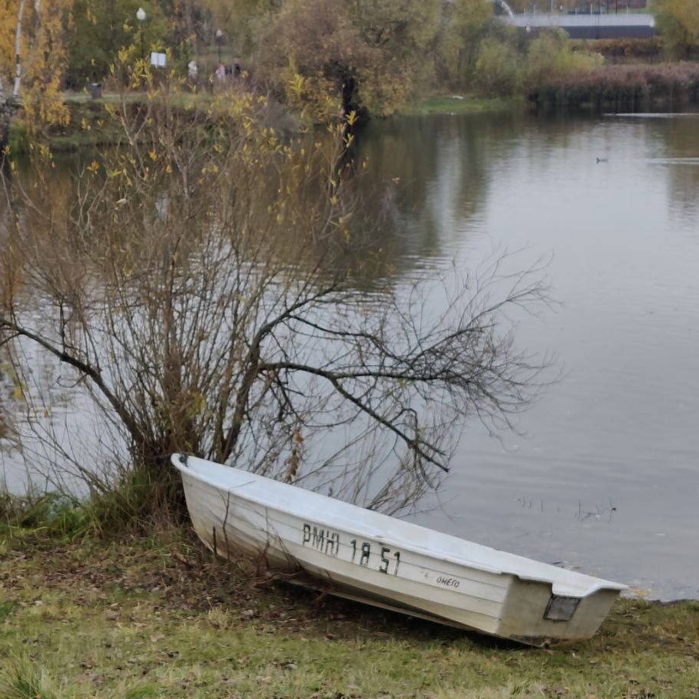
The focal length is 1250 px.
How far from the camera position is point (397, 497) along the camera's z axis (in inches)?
575

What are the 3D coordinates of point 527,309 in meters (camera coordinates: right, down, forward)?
(3.28, -0.73, 22.98)

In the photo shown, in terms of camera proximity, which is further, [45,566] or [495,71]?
[495,71]

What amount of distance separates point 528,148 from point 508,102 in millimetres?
26301

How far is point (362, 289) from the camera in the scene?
2081 centimetres

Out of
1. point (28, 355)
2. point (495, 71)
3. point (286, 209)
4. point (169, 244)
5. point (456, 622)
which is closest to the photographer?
point (456, 622)

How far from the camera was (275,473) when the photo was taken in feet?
46.9

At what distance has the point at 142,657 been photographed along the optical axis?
924 centimetres

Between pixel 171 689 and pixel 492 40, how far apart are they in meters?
74.7

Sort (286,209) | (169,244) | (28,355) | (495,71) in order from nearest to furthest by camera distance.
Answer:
(169,244) < (286,209) < (28,355) < (495,71)

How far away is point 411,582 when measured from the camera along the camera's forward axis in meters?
10.5

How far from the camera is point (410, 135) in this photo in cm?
5514

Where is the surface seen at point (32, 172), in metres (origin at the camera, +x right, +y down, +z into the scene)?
(-9.88, -5.53, 38.95)

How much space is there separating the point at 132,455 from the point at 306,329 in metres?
6.26

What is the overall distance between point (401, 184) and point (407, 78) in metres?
20.2

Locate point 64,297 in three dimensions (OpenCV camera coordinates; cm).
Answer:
(-295, -54, 1290)

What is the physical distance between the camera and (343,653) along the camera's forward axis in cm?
993

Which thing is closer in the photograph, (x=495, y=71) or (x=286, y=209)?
(x=286, y=209)

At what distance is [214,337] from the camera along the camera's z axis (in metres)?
13.0

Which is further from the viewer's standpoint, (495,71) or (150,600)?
(495,71)

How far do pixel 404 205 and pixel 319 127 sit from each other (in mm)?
18475

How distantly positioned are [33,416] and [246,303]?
4.86 metres

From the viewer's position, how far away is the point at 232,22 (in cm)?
6539
